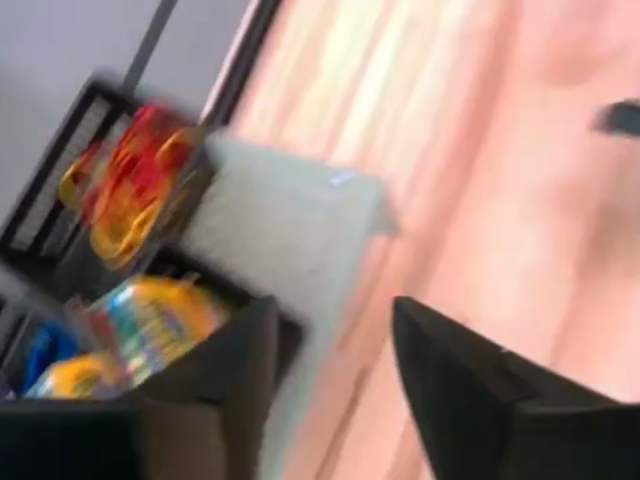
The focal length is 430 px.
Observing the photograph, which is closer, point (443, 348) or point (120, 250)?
point (443, 348)

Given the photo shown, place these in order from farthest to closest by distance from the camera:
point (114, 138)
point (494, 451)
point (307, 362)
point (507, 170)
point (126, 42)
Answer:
point (126, 42) → point (507, 170) → point (114, 138) → point (307, 362) → point (494, 451)

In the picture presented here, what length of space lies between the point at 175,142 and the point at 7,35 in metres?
2.229

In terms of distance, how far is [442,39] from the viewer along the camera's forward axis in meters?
0.462

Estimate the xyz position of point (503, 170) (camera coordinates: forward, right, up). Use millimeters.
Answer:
(421, 174, 67)

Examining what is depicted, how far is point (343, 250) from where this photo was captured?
284mm

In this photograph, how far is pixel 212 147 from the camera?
0.314 meters

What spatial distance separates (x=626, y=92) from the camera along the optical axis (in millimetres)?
410

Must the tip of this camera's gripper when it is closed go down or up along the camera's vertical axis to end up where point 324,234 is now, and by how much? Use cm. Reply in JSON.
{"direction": "up", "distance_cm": 2.4}

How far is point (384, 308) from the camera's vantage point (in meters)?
0.419

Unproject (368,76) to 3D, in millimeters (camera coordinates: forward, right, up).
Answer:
(473, 52, 177)

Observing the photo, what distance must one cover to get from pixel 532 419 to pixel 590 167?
422 mm

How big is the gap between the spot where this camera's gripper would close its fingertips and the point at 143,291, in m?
0.136

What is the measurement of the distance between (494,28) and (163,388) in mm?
499

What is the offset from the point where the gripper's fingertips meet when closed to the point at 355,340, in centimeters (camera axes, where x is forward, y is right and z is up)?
(30.9, 2.9, -7.7)

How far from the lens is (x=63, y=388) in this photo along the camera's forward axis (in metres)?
0.201

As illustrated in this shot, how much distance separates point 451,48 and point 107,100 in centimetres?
34.3

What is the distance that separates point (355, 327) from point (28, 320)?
279 mm

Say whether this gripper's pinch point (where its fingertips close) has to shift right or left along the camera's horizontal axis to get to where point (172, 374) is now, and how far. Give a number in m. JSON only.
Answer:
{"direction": "left", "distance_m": 0.027}

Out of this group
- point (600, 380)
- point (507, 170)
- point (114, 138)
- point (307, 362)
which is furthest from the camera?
point (507, 170)

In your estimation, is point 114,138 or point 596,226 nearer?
point 114,138

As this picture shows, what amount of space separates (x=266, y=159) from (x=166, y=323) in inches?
5.83

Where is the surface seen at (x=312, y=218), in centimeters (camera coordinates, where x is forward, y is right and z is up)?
(29.2, -0.6, 1.5)

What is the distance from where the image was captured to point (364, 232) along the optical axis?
28.3cm

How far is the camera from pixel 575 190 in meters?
0.402

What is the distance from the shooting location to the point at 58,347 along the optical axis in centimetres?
30.8
